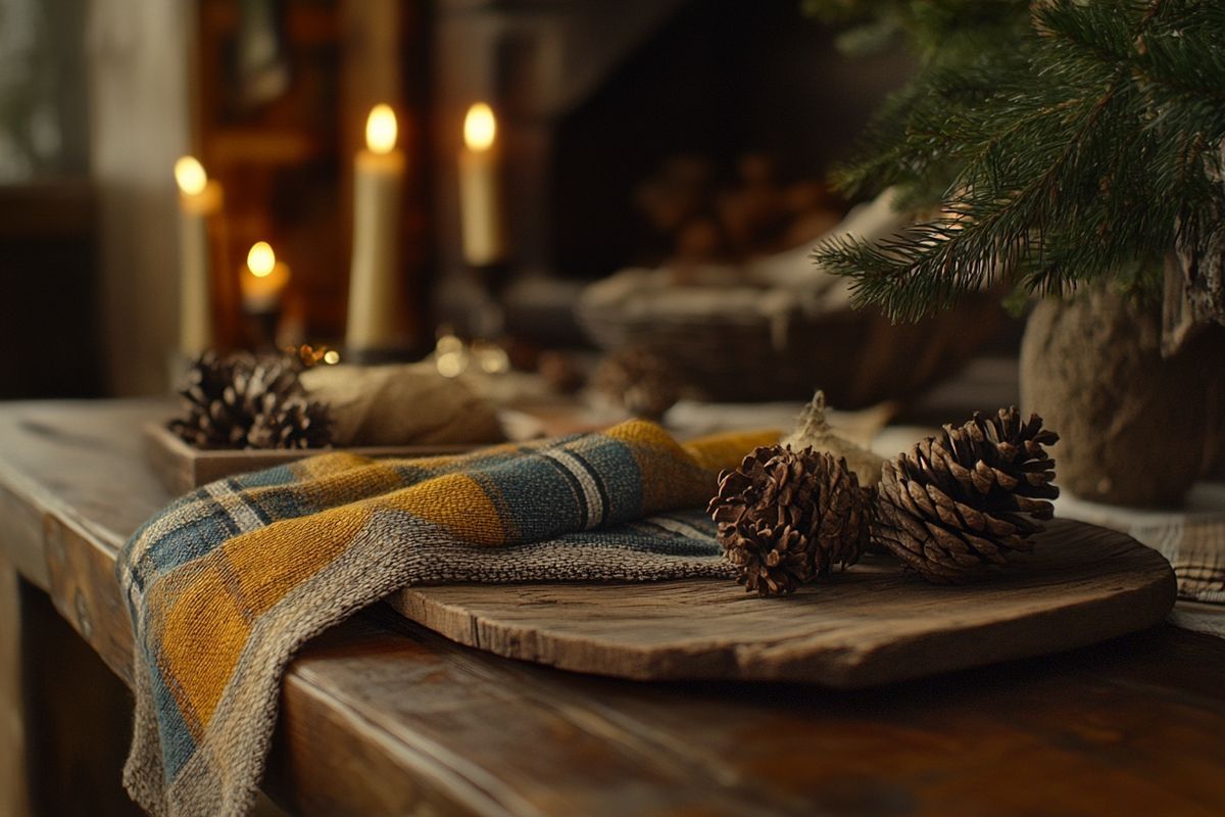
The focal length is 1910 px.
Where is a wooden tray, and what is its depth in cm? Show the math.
Pixel: (819, 618)
Opposite edges: (402, 612), (1174, 593)
Apparent span = √((1174 - 402)² + (612 - 593)²) = 772 px
Physical span ≈ 32.9 cm
Depth = focal length · physical span / apparent span = 1910 · 32.9 / 772 = 81.4 cm
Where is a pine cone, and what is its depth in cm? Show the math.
Pixel: (968, 496)
Opposite edges: (889, 547), (1056, 435)
Apparent span = √((1056 - 889)² + (547 - 435)²) = 201 px
Physical span ≈ 9.0 cm
Depth = focal length · physical span / apparent span = 1910 · 9.0 / 201 = 85.5 cm
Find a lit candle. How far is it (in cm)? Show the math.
Pixel: (376, 238)
Opposite edges: (372, 348), (381, 105)
Apparent span = √((381 - 372)² + (348 - 105)²) = 243 px
Physical span ≈ 18.1 cm
Depth = focal length · physical span / apparent span = 1910 · 18.1 / 243 = 142.3 cm
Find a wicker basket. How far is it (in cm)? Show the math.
Pixel: (780, 339)
Opposite edges: (578, 314), (968, 357)
Apparent span = √((968 - 578)² + (357 - 314)²) = 392 px
Physical span ≈ 30.6 cm
Depth = focal length · physical span / apparent span = 1910 · 30.6 / 392 = 149.1 cm
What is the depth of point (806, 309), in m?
1.454
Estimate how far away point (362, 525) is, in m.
0.866
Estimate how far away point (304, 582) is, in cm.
84.6
